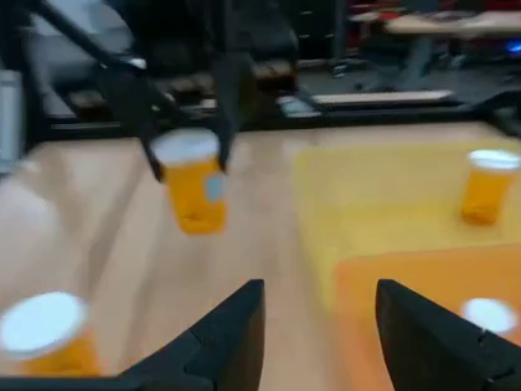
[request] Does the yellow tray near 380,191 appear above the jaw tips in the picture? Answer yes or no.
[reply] yes
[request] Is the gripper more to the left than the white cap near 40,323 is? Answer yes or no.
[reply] no
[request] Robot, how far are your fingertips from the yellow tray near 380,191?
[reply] 35.8 cm
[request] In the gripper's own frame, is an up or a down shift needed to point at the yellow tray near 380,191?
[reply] down
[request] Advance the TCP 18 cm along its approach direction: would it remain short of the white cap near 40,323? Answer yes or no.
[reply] no
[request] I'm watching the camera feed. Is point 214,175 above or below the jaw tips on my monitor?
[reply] above
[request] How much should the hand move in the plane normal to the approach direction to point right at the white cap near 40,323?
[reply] left 14.7 cm and down 7.5 cm
